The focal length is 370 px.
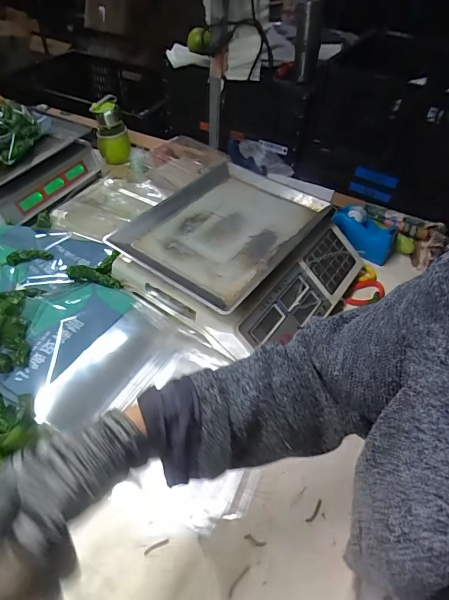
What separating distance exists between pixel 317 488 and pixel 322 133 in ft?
2.574

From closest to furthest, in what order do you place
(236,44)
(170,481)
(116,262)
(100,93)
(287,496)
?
(170,481)
(287,496)
(116,262)
(236,44)
(100,93)

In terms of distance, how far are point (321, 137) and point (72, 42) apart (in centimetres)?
215.2

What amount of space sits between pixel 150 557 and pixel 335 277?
51.2cm

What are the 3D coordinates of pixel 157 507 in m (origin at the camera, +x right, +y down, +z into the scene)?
(-0.083, 0.255, 0.454)

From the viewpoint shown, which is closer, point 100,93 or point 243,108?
point 243,108

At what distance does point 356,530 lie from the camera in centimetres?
32.8

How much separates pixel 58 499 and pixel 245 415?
14.3cm

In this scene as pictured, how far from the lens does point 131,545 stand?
0.432 m

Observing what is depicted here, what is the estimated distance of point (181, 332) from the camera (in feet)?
2.102

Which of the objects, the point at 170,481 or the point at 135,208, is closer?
the point at 170,481

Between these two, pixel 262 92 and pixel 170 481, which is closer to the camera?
pixel 170 481

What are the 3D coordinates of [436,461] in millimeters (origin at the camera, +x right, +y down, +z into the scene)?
(116, 89, 203)

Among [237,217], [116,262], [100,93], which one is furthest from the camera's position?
[100,93]

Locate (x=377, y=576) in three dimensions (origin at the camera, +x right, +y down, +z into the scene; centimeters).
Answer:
(11.3, 20.4, 27.3)

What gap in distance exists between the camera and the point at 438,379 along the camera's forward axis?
0.207 metres

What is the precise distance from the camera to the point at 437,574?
18.3 centimetres

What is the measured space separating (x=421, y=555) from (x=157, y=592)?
0.345m

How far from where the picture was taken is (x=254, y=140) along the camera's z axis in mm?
939

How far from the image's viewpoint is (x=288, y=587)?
420 mm

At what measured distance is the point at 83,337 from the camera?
1.881ft

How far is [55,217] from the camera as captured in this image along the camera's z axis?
828 millimetres

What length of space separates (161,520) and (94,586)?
9.2cm
